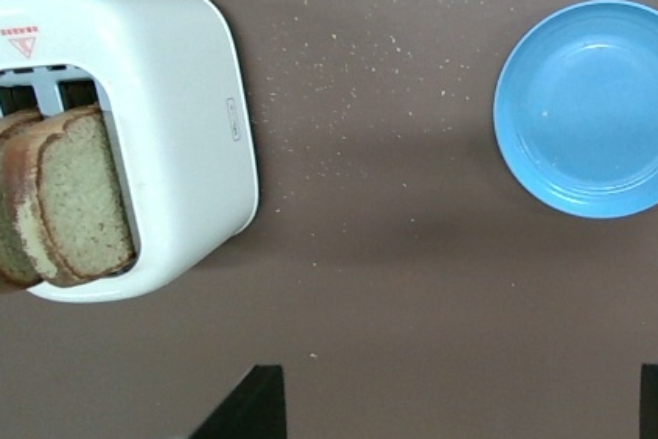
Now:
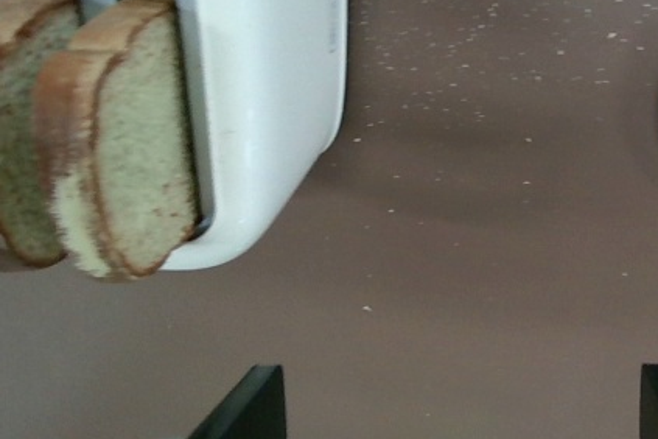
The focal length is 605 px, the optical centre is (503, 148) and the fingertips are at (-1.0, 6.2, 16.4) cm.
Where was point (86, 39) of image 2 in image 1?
[37, 128]
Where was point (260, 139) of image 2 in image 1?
[171, 190]
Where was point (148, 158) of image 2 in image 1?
[84, 203]
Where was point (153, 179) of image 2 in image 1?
[89, 218]
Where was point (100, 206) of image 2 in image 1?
[45, 222]
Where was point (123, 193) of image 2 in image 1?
[64, 220]
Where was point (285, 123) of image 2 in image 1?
[194, 182]
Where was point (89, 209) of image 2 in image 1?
[38, 223]
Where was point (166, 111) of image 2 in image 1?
[98, 176]
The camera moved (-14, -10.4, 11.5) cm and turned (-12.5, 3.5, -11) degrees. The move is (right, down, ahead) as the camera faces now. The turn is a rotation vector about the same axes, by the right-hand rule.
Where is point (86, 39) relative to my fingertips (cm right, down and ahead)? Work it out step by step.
In image 1: (37, 128)
Lens distortion: small
Corrected for the turn = (37, 128) rotated by (12.5, -3.5, 11) degrees = (-23, -115)
Parallax in y = -115 - 39 = -154 px
Pixels from centre = -115 - 148 = -263 px
Depth = (focal length * move down - pixels from centre * move ahead) / parallax = (605 * (-10.4) - (-263) * 11.5) / (-154) = (-6292 - (-3024.5)) / (-154) = -3267.5 / (-154) = 21.2 cm
Right of the camera ~ -14.8 cm
Down from the camera ~ -3.9 cm
Offset = (right, down, depth) - fingertips = (-14.8, -3.9, 21.2) - (-1.0, 6.2, 16.4) = (-13.8, -10.1, 4.8) cm
Would closing now pinch that exact spot? no
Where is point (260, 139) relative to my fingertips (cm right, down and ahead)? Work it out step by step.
In image 1: (171, 190)
Lens distortion: small
Corrected for the turn = (171, 190) rotated by (12.5, -3.5, 11) degrees = (125, -15)
Parallax in y = -15 - 139 = -154 px
Pixels from centre = -15 - 148 = -163 px
Depth = (focal length * move down - pixels from centre * move ahead) / parallax = (605 * (-10.4) - (-163) * 11.5) / (-154) = (-6292 - (-1874.5)) / (-154) = -4417.5 / (-154) = 28.7 cm
Right of the camera = (x - centre x) * depth / focal length = (260 - 503) * 28.7 / 605 = -11.5 cm
Down from the camera = (y - centre y) * depth / focal length = (139 - 148) * 28.7 / 605 = -0.4 cm
Offset = (right, down, depth) - fingertips = (-11.5, -0.4, 28.7) - (-1.0, 6.2, 16.4) = (-10.5, -6.6, 12.3) cm
Would closing now pinch that exact spot? no
